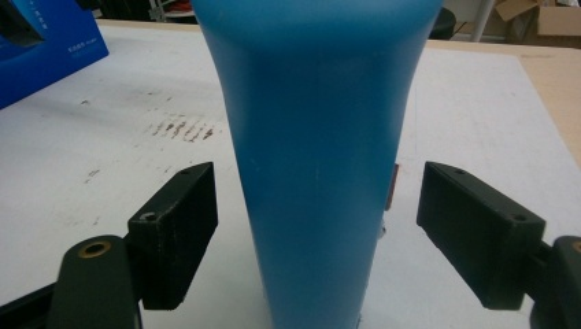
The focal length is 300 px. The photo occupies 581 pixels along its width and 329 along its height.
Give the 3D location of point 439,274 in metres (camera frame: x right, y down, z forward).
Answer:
(0.088, 0.065, 0.174)

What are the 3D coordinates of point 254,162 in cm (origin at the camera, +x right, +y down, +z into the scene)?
(-0.8, 0.0, 6.6)

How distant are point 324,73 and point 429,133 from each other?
0.841ft

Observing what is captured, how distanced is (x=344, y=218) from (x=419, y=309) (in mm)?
123

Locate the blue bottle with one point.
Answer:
[315, 150]

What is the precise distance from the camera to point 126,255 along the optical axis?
0.061 m

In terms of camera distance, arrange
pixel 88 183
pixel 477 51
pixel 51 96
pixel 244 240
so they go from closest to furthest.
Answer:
pixel 244 240, pixel 88 183, pixel 51 96, pixel 477 51

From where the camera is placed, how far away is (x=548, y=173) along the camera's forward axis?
229 mm

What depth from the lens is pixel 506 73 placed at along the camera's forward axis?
35.2cm

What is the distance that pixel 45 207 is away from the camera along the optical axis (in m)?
0.228

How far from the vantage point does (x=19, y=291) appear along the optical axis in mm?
179

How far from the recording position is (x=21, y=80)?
35.7 centimetres

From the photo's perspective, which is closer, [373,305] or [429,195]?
[429,195]

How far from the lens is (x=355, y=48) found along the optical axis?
1.81 inches

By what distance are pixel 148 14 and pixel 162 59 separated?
5.431ft

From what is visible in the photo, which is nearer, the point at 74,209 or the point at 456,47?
the point at 74,209

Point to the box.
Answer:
(41, 47)

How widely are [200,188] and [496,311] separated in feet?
0.554

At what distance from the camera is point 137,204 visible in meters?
0.225
